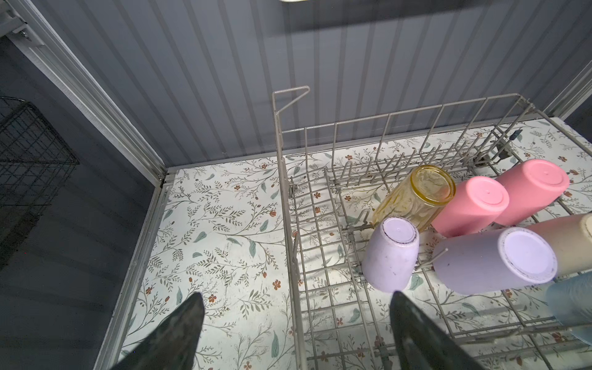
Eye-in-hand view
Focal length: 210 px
Would shifting the gripper slightly rightward, as seen by the camera, bring it nearer to the lilac cup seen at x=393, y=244?
A) no B) yes
=> B) yes
If you were moving the lilac cup instead, would you move it right or left, as the camera sees it, to put it dead centre?
A) right B) left
=> B) left
